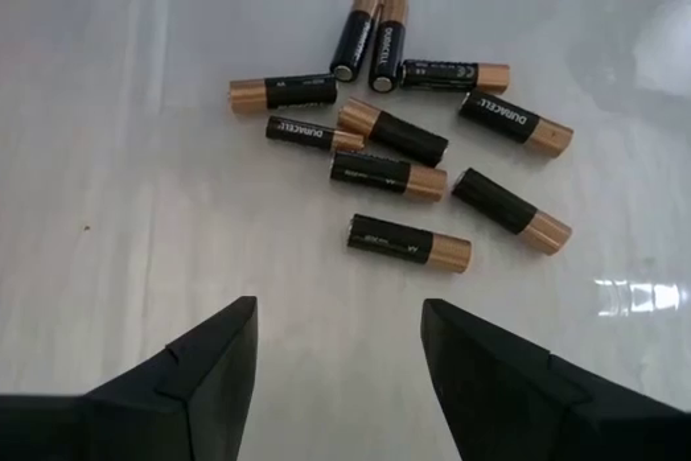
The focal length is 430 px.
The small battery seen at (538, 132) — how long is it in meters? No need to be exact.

0.05

